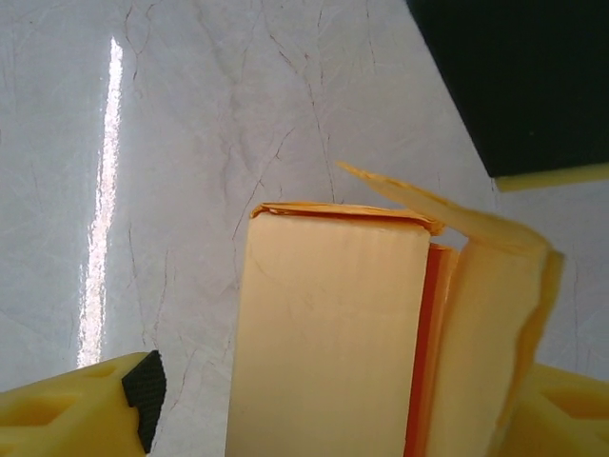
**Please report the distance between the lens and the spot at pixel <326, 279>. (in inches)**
About 3.1 in

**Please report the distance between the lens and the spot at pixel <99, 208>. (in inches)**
About 7.0 in

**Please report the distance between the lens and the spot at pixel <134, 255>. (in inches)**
About 7.1 in

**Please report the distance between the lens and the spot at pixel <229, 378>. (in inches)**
About 7.3 in

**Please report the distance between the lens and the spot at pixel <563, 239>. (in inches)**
About 7.4 in

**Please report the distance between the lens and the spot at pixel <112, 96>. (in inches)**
About 6.9 in

